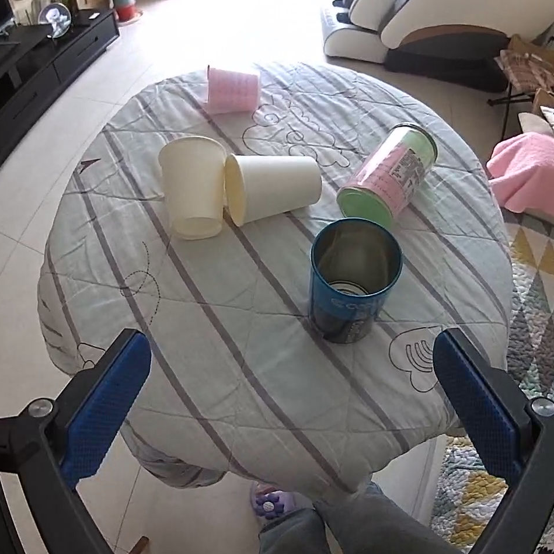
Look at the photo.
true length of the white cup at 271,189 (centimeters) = 10
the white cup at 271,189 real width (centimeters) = 6
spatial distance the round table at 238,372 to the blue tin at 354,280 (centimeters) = 13
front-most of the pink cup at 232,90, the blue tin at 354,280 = blue tin
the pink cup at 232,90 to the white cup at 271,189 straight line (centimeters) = 17
